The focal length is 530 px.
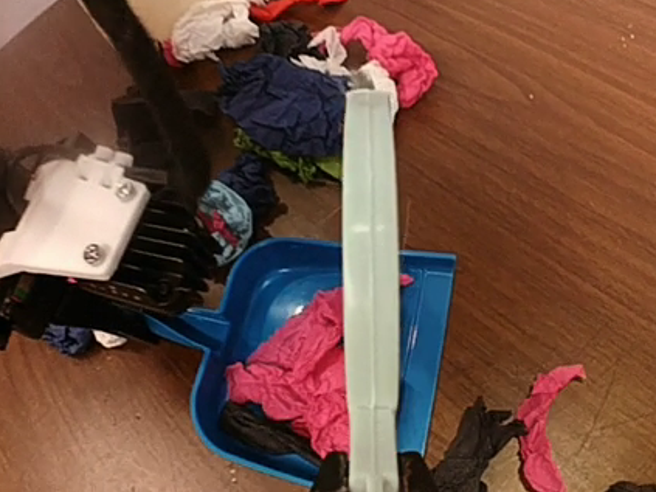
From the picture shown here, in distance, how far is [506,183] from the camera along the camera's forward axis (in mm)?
279

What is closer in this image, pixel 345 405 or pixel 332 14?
pixel 345 405

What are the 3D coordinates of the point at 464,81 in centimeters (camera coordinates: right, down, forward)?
(8.9, -10.7, 32.5)

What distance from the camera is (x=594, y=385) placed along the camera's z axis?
0.215m

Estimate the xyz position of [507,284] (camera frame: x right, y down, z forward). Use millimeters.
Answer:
(89, 20, 252)

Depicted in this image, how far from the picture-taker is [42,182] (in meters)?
0.185

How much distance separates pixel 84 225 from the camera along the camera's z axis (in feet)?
0.552

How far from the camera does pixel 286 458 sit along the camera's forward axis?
23.3 centimetres

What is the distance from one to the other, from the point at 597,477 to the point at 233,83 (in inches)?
12.59

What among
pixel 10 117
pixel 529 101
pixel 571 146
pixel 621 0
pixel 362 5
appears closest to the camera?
pixel 571 146

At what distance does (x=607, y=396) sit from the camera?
0.211m

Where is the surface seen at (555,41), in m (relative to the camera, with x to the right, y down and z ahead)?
(0.158, -0.141, 0.322)

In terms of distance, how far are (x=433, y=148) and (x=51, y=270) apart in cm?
22.1

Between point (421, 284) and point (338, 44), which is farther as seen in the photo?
point (338, 44)

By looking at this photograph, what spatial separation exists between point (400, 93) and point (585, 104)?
117mm

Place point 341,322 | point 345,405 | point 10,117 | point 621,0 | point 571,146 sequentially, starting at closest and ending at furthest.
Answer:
1. point 345,405
2. point 341,322
3. point 571,146
4. point 621,0
5. point 10,117

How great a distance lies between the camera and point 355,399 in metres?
0.093

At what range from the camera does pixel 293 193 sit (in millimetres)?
316

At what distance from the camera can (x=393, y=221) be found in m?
0.091

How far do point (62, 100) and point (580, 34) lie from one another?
1.496 feet

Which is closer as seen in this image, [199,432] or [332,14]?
[199,432]

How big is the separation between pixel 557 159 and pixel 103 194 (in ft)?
0.776

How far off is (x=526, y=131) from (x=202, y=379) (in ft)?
0.747
